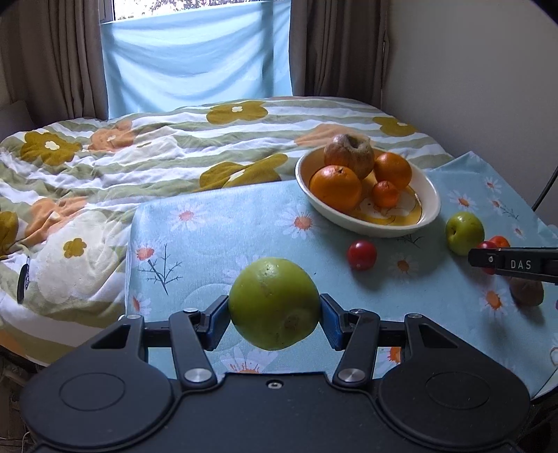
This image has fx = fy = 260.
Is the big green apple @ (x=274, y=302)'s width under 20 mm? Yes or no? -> No
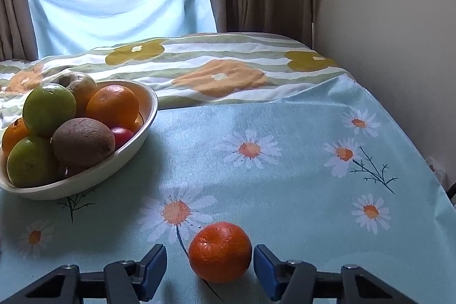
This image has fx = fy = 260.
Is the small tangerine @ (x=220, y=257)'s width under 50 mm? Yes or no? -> Yes
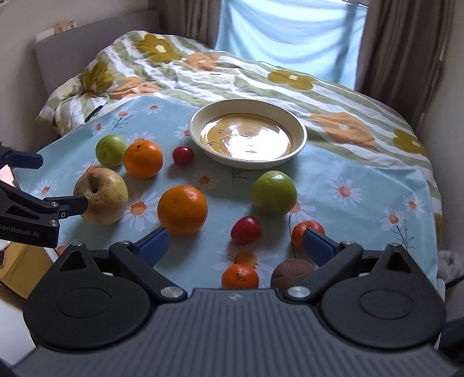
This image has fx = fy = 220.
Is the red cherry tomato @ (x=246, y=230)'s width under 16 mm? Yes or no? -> No
